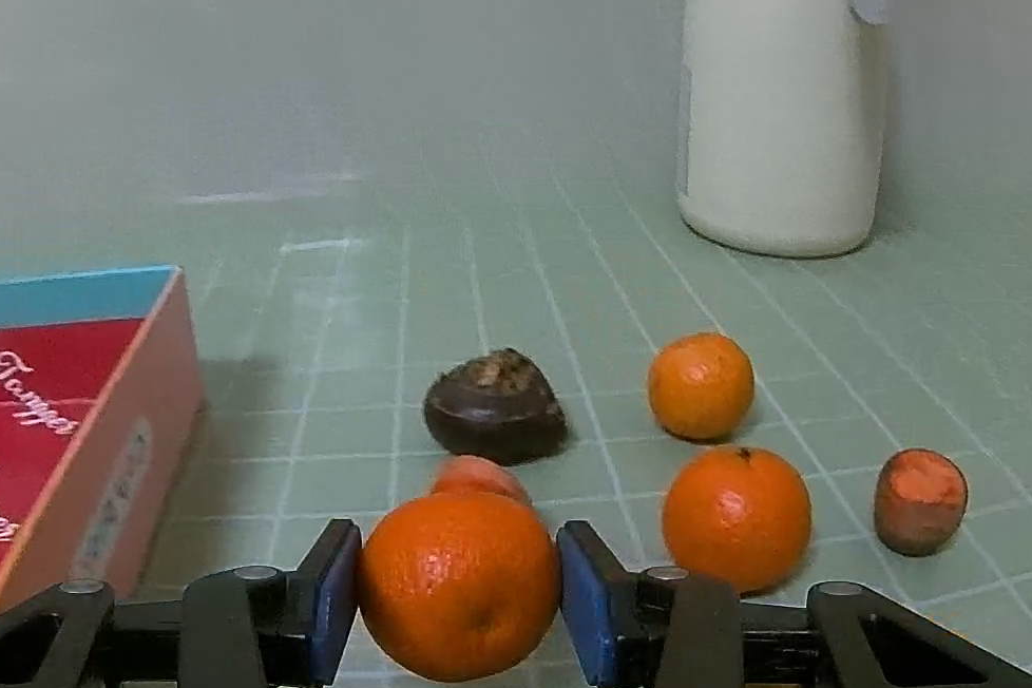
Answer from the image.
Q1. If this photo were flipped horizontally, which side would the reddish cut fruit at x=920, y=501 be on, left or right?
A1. left

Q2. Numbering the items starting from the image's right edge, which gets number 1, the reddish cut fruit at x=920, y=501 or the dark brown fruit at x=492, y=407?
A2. the reddish cut fruit

